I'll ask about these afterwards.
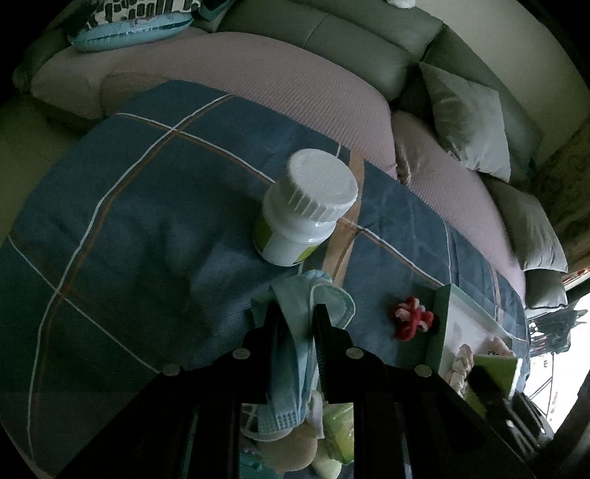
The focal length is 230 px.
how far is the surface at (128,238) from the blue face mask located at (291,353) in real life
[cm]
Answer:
About 15.9 cm.
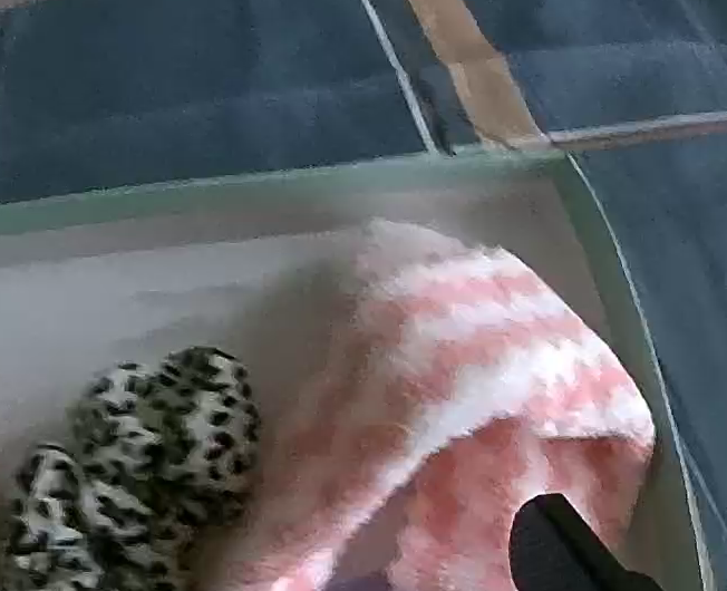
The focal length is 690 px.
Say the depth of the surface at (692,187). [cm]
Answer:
About 24.4 cm.
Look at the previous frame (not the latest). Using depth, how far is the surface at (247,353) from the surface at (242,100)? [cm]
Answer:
About 35.3 cm.
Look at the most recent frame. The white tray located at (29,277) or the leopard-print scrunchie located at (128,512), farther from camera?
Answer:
The white tray.
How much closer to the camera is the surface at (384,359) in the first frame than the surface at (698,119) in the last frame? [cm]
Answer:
6.4 cm.
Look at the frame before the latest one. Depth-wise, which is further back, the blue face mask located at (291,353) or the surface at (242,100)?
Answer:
The surface at (242,100).
